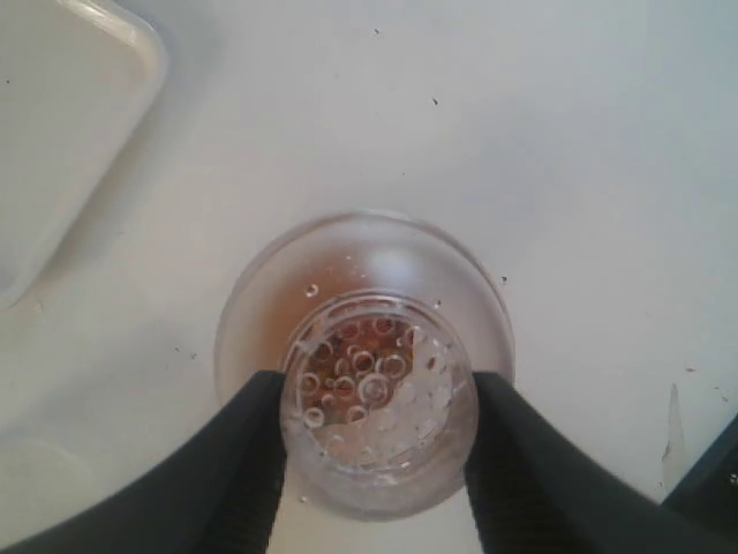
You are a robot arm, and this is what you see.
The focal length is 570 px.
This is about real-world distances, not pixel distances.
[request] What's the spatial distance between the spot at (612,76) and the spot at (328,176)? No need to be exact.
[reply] 0.20 m
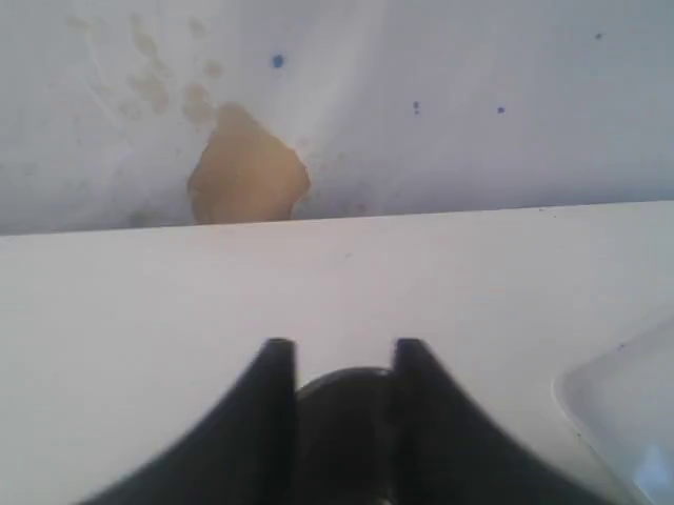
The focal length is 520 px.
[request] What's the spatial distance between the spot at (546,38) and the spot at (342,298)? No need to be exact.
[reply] 0.25 m
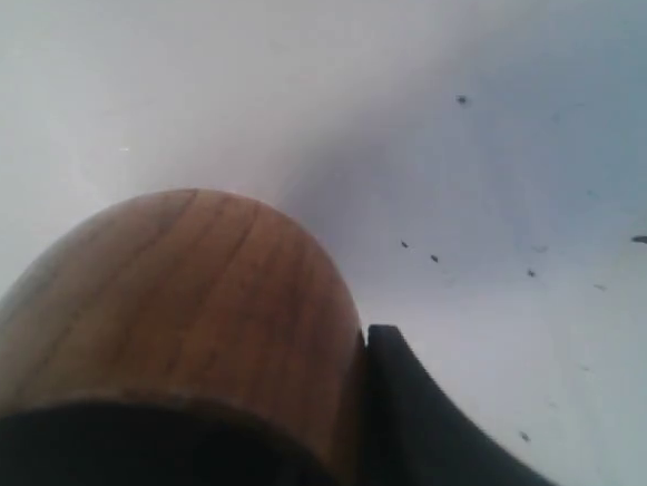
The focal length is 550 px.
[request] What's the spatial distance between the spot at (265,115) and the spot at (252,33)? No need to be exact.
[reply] 0.02 m
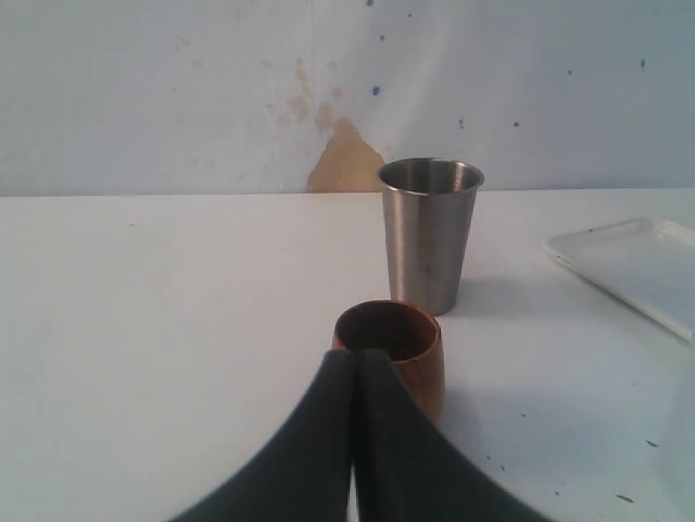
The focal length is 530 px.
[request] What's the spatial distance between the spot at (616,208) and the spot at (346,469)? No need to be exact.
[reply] 0.71 m
